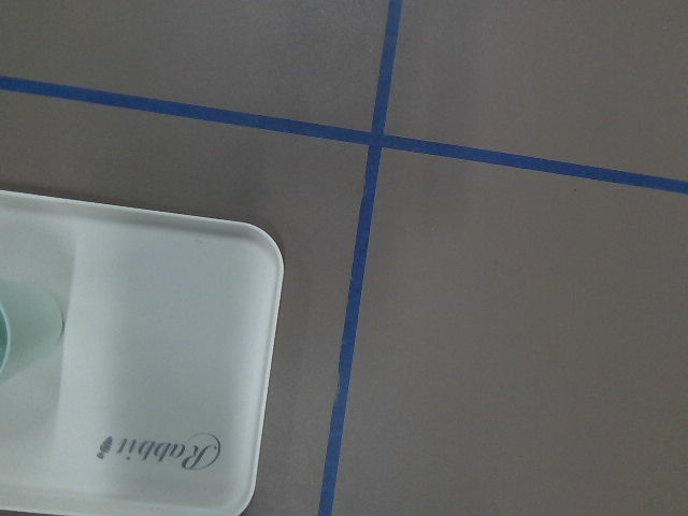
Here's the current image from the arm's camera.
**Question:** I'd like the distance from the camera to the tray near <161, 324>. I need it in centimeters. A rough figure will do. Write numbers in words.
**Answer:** thirty-seven centimetres

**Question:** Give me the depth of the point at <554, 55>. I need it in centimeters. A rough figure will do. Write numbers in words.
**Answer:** thirty-nine centimetres

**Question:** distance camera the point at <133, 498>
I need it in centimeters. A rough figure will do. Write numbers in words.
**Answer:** thirty-six centimetres

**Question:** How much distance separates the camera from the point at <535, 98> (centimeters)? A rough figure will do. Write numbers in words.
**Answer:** thirty-nine centimetres

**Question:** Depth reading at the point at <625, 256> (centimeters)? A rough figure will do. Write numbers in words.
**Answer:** forty centimetres

